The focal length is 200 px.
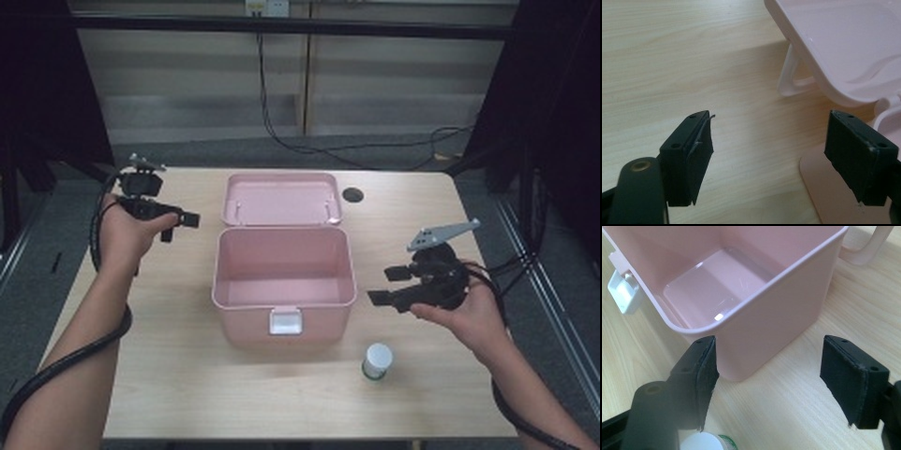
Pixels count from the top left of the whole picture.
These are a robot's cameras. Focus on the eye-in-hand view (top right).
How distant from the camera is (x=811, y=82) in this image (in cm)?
25.7

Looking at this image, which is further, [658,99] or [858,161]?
[658,99]

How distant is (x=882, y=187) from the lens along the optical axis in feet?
0.23

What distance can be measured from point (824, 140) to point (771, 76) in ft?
0.36

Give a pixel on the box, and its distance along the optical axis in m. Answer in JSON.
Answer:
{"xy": [832, 196], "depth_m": 0.195}

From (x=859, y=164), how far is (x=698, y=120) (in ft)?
0.22

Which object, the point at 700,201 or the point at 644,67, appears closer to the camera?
the point at 700,201

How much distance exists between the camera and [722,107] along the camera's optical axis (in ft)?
0.81

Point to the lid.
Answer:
(868, 51)

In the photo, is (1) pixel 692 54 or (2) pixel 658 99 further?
(1) pixel 692 54

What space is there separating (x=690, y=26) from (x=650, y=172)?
0.26 meters

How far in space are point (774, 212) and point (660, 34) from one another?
25.8 centimetres

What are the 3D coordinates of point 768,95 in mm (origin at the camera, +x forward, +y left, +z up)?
(267, -23, 21)

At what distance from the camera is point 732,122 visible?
0.798 feet

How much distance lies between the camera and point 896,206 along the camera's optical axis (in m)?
0.07

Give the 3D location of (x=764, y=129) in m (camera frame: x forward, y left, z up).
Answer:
(0.249, -0.017, -0.021)

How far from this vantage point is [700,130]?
0.09 m

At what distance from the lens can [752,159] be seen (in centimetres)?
23.3

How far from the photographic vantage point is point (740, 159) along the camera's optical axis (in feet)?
0.75
